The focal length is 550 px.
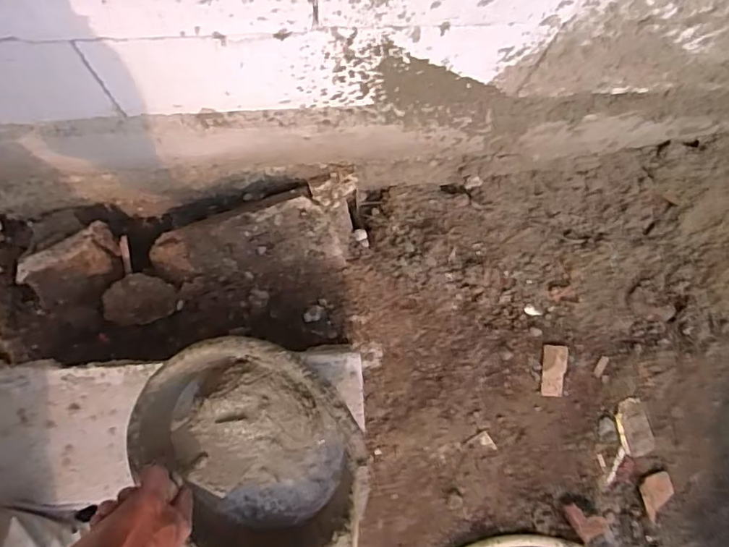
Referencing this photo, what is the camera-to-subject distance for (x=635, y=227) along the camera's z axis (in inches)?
40.86

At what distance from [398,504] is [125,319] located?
1.909 ft

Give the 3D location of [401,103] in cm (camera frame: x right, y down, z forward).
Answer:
(5.5, -25.7, 82.9)

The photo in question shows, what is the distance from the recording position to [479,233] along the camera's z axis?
104.5 cm

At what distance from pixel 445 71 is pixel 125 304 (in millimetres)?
666

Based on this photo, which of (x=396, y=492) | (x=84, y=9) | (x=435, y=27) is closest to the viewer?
(x=84, y=9)

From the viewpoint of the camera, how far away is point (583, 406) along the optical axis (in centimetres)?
98.2

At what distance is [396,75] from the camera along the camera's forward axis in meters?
0.76

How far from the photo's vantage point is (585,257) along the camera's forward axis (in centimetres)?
103.5

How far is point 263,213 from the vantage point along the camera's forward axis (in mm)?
954

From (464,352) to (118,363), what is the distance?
0.58m

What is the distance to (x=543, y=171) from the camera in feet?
3.49

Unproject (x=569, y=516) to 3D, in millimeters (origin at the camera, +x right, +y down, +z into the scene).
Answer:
(348, 413, 934)

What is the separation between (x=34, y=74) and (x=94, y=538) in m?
0.54

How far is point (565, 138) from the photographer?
0.95 meters

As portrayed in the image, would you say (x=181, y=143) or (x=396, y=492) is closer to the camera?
(x=181, y=143)

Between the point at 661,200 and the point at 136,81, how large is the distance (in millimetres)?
892

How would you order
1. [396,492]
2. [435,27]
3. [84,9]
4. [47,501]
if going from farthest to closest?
[396,492]
[47,501]
[435,27]
[84,9]

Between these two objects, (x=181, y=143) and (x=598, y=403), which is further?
(x=598, y=403)

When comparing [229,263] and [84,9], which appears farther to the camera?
[229,263]

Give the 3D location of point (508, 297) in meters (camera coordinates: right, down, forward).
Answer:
(0.269, 0.045, 1.032)

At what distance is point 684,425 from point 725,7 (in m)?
0.70

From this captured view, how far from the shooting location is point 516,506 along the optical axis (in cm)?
96.1
